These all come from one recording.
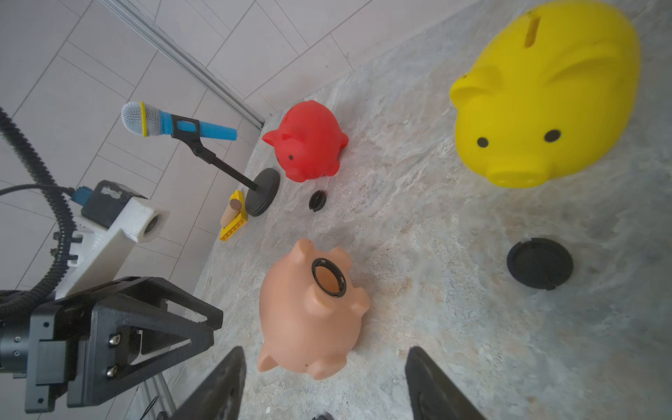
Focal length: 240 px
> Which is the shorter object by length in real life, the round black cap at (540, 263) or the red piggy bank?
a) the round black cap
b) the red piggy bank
a
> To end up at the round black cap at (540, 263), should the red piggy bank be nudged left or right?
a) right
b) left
a
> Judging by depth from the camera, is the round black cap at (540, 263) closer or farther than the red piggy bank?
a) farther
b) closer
b
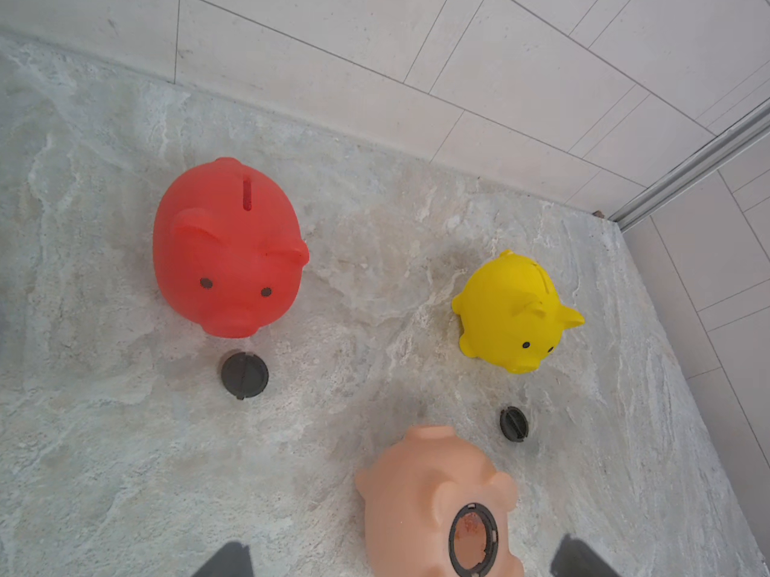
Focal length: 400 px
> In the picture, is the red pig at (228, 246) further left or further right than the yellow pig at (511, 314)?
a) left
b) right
a
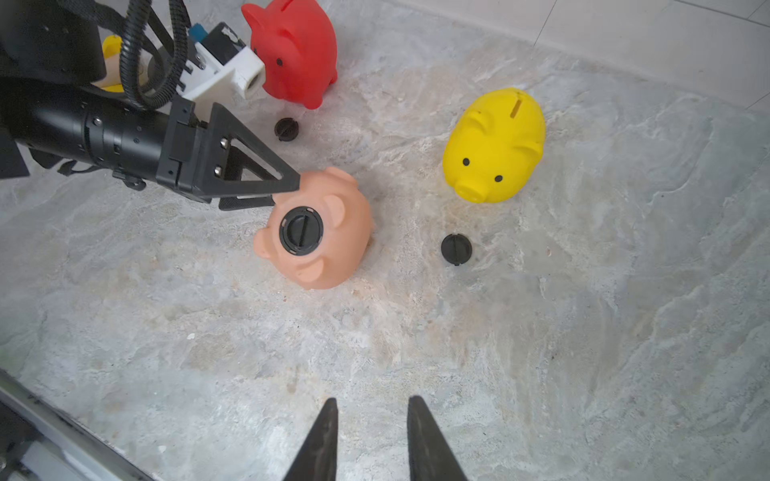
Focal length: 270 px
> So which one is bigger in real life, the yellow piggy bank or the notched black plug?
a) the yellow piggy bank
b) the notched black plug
a
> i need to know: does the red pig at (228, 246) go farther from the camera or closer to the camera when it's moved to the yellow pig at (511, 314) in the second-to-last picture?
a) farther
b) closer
a
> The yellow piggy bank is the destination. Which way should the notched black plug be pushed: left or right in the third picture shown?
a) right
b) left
a
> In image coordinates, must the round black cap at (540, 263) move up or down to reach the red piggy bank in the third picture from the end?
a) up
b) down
a
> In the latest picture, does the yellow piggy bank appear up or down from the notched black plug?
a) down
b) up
b
